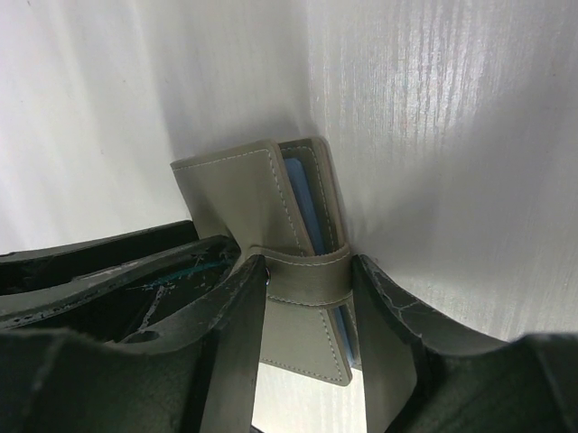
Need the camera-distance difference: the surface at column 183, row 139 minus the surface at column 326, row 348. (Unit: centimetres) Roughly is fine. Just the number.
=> 4
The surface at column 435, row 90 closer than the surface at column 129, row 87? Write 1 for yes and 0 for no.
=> 1
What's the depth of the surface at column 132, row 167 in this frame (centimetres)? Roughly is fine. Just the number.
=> 23
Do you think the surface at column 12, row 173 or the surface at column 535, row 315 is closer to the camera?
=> surface at column 535, row 315
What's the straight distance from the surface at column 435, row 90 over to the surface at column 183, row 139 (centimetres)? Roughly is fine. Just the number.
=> 12
